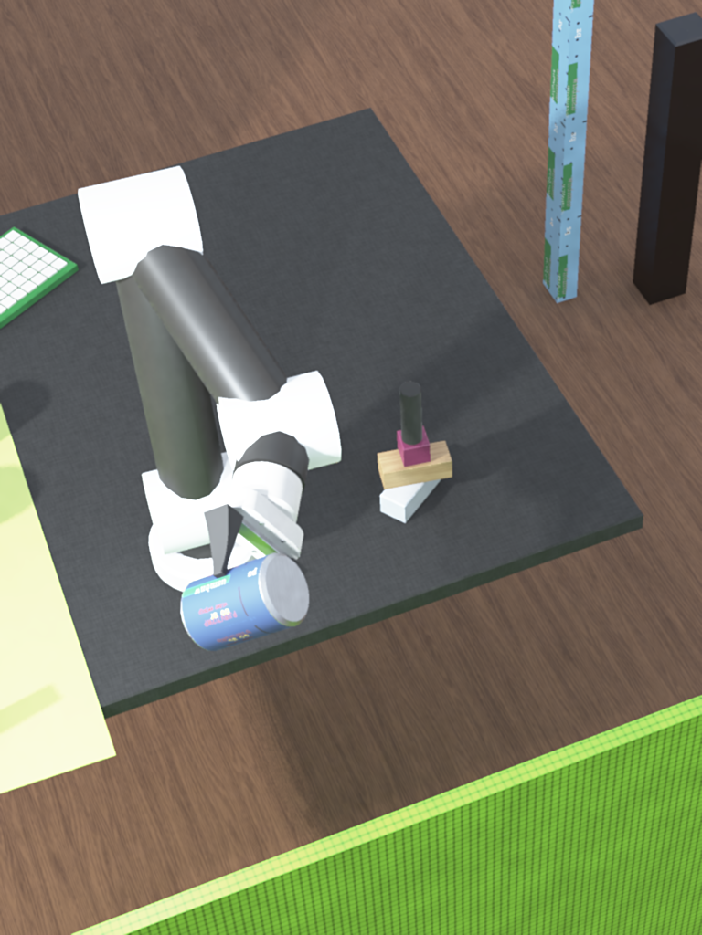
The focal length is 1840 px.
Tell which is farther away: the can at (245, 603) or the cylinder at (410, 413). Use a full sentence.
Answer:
Measured from the camera, the farther of the can at (245, 603) and the cylinder at (410, 413) is the cylinder.
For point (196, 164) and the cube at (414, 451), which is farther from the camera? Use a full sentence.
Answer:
Out of point (196, 164) and the cube at (414, 451), the one further from the camera is point (196, 164).
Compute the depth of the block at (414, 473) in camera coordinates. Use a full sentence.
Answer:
The block at (414, 473) is at a depth of 2.22 m.
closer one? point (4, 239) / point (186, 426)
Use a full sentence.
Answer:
Depth-wise, of point (4, 239) and point (186, 426), the nearer is point (186, 426).
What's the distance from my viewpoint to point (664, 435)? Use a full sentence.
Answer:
The distance between the lens and point (664, 435) is 3.46 m.
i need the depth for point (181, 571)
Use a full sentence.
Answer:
From the lens, point (181, 571) is about 2.16 m away.
